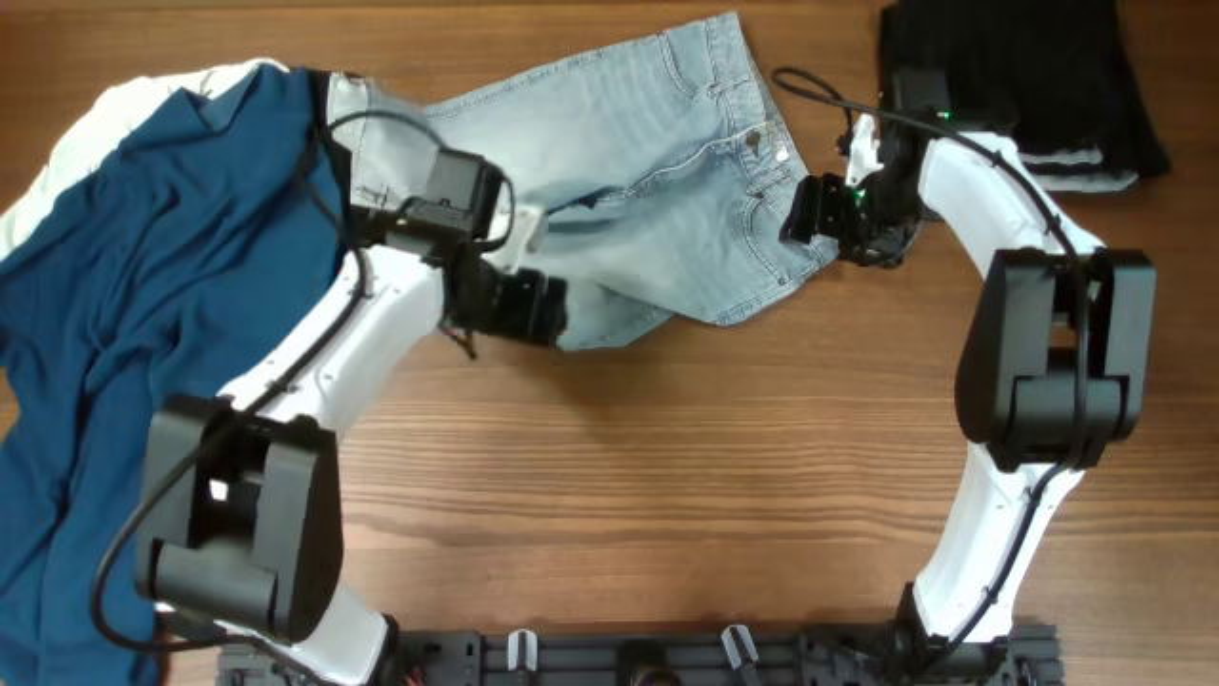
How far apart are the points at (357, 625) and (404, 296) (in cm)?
25.4
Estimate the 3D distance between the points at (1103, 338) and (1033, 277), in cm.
8.2
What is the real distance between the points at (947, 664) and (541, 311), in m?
0.445
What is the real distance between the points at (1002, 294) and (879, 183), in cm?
31.1
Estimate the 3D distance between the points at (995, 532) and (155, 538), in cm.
52.3
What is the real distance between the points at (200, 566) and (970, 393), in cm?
46.8
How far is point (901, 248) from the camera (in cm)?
87.4
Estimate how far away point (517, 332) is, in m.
0.774
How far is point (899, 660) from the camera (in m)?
0.704
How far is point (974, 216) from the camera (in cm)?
61.2
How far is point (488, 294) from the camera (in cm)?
73.8
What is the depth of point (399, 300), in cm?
55.9
